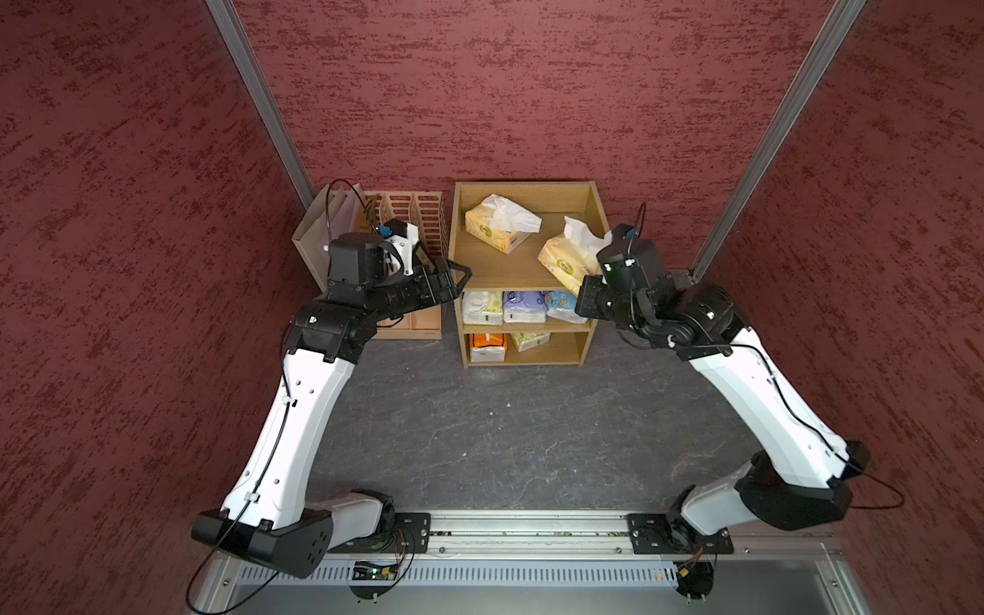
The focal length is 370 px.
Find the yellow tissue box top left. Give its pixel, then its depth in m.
(497, 223), 0.801 m
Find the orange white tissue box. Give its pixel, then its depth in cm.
(486, 348), 94.5 cm
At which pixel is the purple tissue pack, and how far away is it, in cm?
(518, 307), 85.4 cm
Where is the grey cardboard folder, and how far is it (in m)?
(332, 219), 0.924 m
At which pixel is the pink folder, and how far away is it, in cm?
(342, 203), 96.4 cm
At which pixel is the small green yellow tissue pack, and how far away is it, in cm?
(523, 341), 98.1 cm
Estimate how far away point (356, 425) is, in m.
0.903
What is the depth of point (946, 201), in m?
0.569
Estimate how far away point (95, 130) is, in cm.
50.9
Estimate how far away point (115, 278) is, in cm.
53.7
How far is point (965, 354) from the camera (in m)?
0.542
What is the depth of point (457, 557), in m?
0.732
